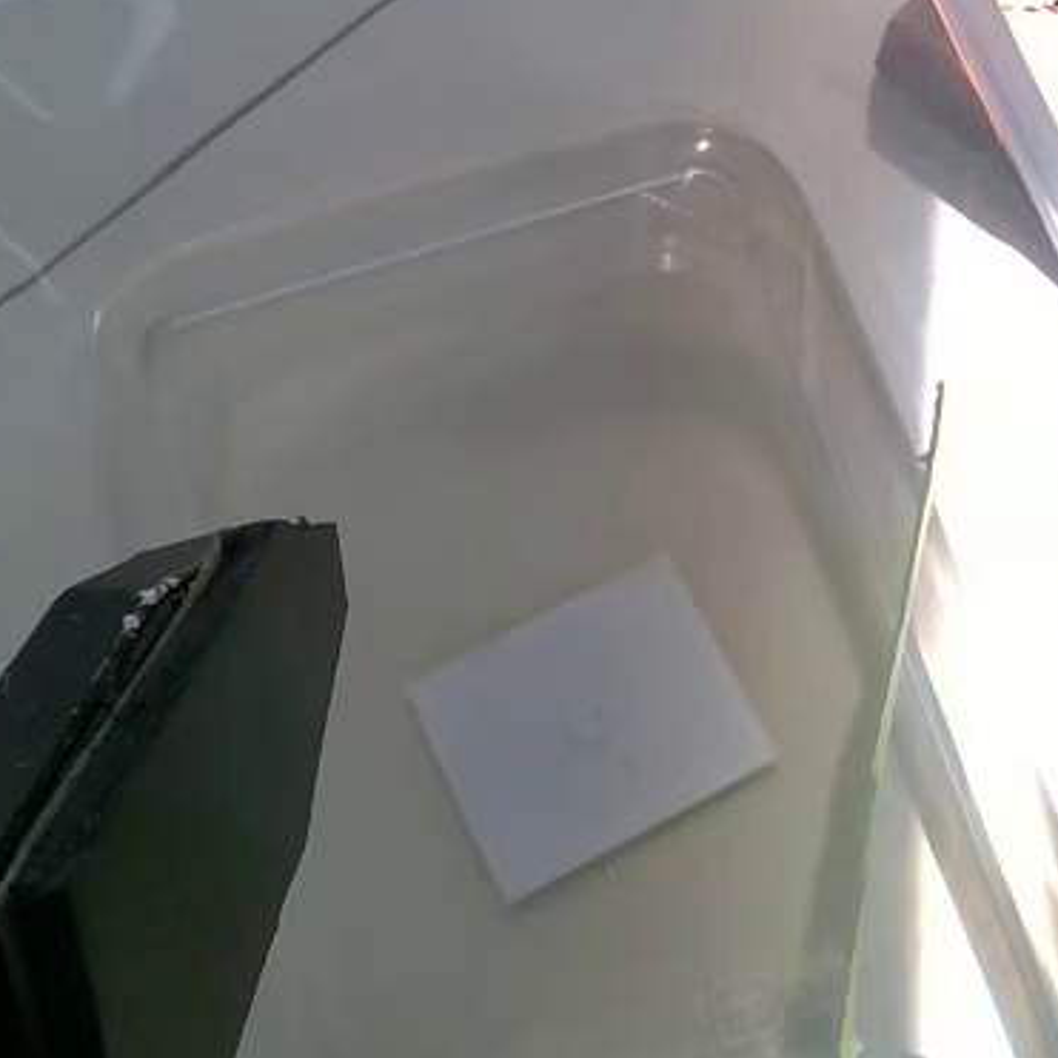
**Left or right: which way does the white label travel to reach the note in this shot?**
right

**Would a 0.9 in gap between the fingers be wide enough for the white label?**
No

